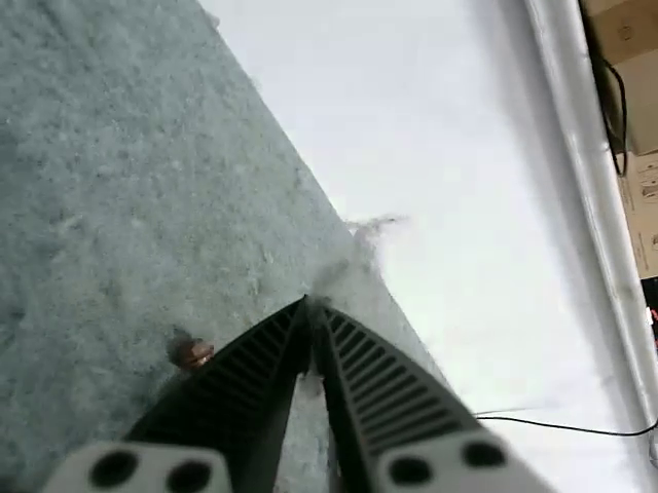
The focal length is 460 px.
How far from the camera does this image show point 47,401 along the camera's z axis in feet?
0.579

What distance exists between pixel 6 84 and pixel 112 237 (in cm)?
8.0

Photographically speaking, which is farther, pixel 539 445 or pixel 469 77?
pixel 539 445

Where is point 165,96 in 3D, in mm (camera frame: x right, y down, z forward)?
(-107, -100, 306)

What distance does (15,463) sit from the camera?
159 mm

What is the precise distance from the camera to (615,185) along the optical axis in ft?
1.386

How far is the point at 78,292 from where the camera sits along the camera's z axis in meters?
0.203

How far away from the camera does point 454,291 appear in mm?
566

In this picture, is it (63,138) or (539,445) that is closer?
(63,138)

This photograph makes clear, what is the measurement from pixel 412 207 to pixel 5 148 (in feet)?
1.238

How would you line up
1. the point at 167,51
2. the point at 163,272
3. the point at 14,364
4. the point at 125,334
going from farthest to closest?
the point at 167,51 > the point at 163,272 > the point at 125,334 > the point at 14,364

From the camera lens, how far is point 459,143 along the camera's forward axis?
44.6 centimetres

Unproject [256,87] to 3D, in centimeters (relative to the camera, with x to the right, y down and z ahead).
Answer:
(-6.7, -14.9, 43.2)

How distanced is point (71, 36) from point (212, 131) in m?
0.110

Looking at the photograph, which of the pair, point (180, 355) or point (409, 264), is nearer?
point (180, 355)

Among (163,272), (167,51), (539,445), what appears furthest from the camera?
(539,445)

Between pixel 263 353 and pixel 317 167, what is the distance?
38.4 centimetres

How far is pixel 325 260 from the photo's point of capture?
0.444m

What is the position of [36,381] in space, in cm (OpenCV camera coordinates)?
(-11.0, 5.0, 17.5)

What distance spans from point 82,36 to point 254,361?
238 mm

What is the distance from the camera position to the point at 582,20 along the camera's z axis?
0.364m

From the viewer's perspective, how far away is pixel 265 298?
1.085 feet

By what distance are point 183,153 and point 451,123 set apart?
0.254 metres
